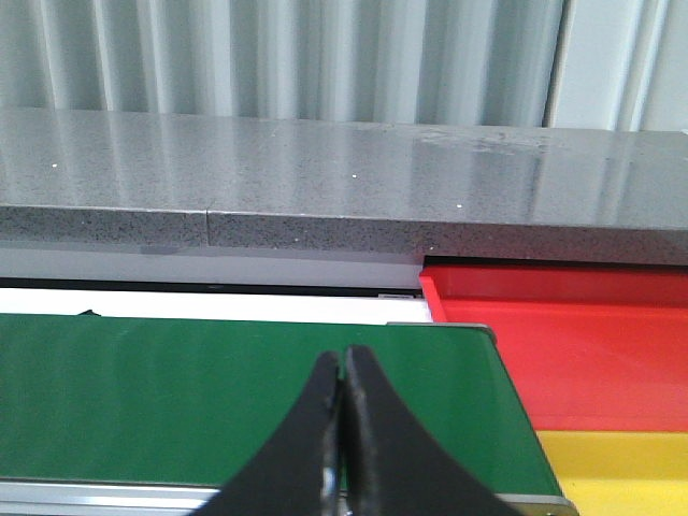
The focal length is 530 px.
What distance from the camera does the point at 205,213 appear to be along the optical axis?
0.529m

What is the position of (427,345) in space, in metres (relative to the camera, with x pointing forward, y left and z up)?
(0.363, -0.059, -0.068)

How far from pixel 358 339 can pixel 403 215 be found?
200 mm

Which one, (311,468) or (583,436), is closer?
(311,468)

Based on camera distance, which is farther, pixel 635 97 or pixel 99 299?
pixel 635 97

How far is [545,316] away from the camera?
533 millimetres

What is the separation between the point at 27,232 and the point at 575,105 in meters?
0.912

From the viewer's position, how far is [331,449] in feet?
0.250

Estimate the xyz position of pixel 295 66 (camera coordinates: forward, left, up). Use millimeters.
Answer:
(962, 82, 325)

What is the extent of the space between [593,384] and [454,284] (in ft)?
0.544

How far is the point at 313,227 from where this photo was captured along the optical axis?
532 millimetres

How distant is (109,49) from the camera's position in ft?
3.107

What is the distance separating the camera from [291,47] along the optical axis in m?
0.950

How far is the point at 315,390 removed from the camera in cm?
9.3

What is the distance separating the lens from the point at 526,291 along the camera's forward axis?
0.556m

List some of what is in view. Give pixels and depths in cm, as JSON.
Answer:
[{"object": "green belt", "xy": [194, 398], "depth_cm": 30.5}, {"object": "yellow tray", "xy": [624, 473], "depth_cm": 34.1}, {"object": "red tray", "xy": [570, 344], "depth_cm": 48.9}]

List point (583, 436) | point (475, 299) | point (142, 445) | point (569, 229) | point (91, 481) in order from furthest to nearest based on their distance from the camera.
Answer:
1. point (475, 299)
2. point (569, 229)
3. point (583, 436)
4. point (142, 445)
5. point (91, 481)

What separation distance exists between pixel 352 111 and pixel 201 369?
749mm
